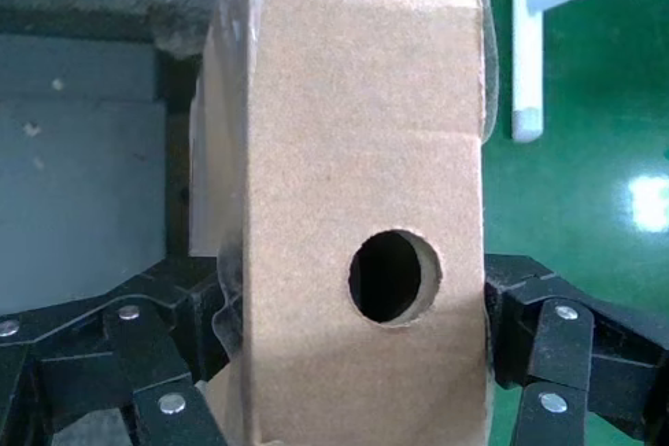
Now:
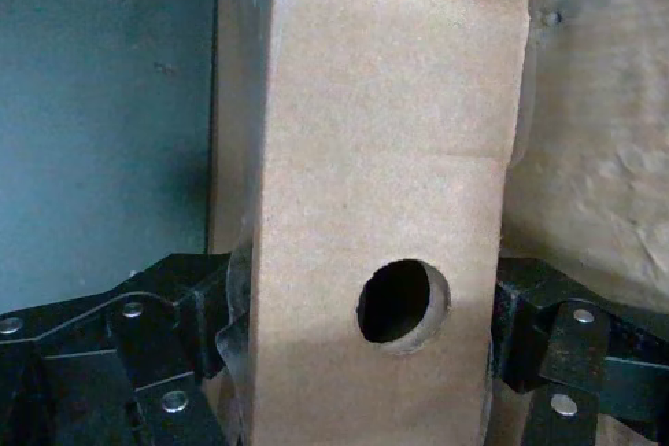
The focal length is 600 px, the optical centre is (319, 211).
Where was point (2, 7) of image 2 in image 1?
[48, 129]
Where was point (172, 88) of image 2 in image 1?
[143, 166]
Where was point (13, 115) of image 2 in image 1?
[54, 186]
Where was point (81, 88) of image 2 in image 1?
[92, 169]
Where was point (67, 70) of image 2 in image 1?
[84, 160]
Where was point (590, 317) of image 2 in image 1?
on the gripper
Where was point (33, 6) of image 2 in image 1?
[65, 127]
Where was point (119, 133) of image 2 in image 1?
[114, 193]
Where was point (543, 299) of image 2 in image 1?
on the gripper
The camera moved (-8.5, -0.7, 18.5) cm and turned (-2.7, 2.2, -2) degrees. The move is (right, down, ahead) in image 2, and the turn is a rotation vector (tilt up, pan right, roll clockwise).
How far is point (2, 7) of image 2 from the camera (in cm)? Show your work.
In image 1: (48, 129)
Lens distortion: small
Without the rotation = (48, 129) rotated by (2.7, -2.2, 2) degrees = (21, 88)
Shift in y = 88 − 7 = 81 px
Pixels from centre = 88 − 211 = -123 px
Depth = (focal length × move down − pixels from centre × move ahead) ÷ shift = (600 × (-0.7) − (-123) × 18.5) ÷ 81 = (-420 − (-2275.5)) ÷ 81 = 1855.5 ÷ 81 = 22.9 cm
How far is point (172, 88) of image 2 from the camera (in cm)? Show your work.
In image 1: (143, 166)
Lens distortion: small
Without the rotation = (143, 166) rotated by (2.7, -2.2, 2) degrees = (119, 130)
Shift in x = 119 − 172 = -53 px
Pixels from centre = 119 − 319 = -200 px
Depth = (focal length × move right − pixels from centre × move ahead) ÷ shift = (600 × (-8.5) − (-200) × 18.5) ÷ (-53) = (-5100 − (-3700)) ÷ (-53) = -1400 ÷ (-53) = 26.4 cm
